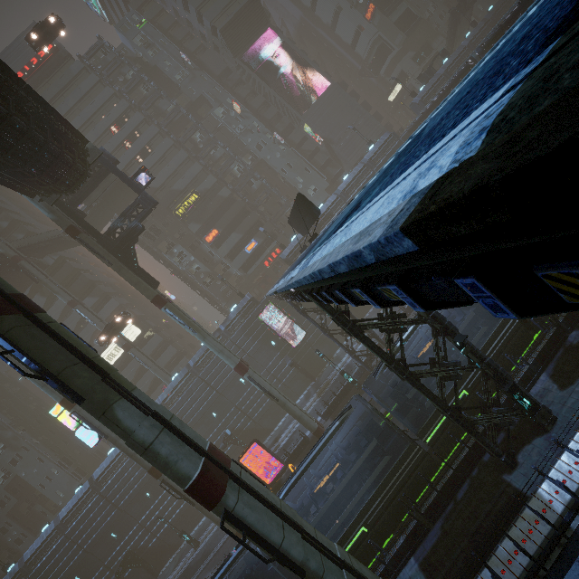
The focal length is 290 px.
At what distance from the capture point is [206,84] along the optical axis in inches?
1992

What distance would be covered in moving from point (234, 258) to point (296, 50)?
126 feet

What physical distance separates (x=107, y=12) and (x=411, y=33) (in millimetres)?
62686

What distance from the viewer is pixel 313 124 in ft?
167

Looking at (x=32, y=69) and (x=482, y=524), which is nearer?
(x=482, y=524)

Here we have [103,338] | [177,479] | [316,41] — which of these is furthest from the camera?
[316,41]

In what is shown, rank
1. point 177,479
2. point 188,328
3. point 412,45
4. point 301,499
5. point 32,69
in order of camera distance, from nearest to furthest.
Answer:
point 177,479 → point 301,499 → point 188,328 → point 32,69 → point 412,45

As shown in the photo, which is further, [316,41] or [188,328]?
[316,41]

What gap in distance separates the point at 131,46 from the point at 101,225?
33.5m

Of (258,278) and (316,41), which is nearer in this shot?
(258,278)

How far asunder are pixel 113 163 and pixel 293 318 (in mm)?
25697

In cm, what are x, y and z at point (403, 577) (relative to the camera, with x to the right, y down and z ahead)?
(488, 1229, 1235)

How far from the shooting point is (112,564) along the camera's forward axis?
34969mm

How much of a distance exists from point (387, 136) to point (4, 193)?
2639 inches

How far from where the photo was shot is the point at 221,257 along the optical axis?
49906 millimetres

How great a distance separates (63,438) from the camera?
53.5 meters

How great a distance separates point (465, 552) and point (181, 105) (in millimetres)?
62758

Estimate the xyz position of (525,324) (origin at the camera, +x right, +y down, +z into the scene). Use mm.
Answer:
(12694, 1876, 15594)

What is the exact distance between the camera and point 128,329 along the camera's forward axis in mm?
46312

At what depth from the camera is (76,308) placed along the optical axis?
3803cm

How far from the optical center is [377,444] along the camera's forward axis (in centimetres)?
1677

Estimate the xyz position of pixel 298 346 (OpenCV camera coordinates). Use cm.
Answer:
(125, 745, 3812)

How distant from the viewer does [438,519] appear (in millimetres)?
12852
